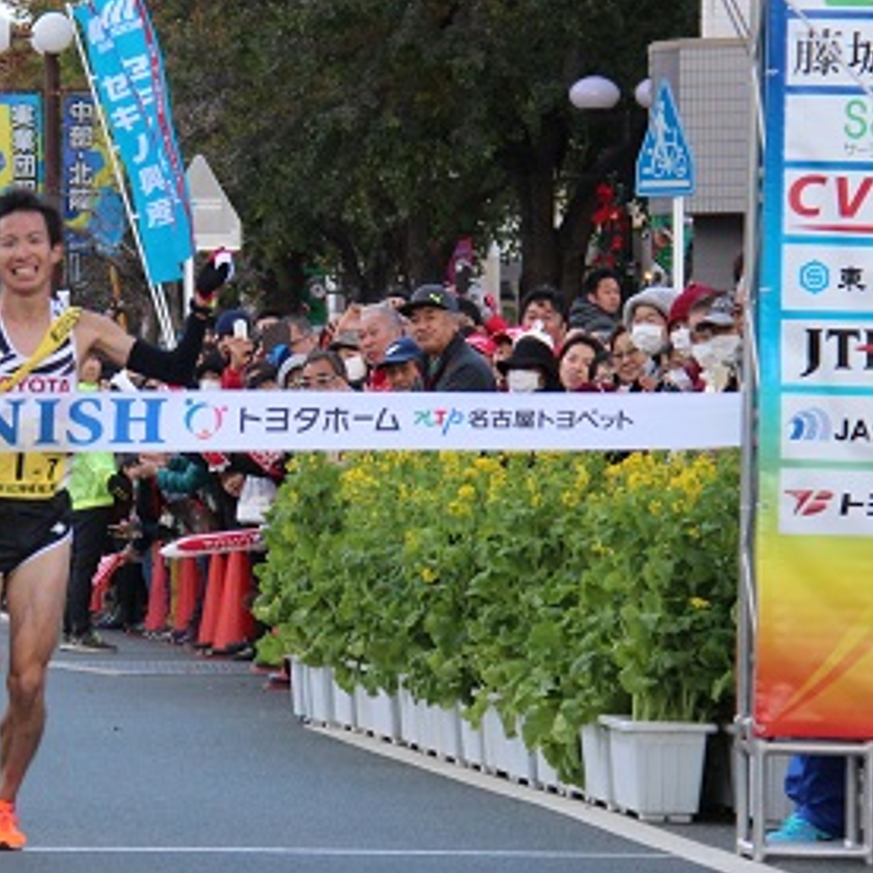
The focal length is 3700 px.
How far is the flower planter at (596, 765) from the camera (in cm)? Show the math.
Opposite edges: (595, 722), (599, 805)
Physical span ~ 29.3 cm
Span in the image = sqrt((599 - 595)**2 + (805 - 722)**2) = 83 px
Distance = focal length * physical span / span in the image = 3700 * 29.3 / 83 = 1306.1 cm
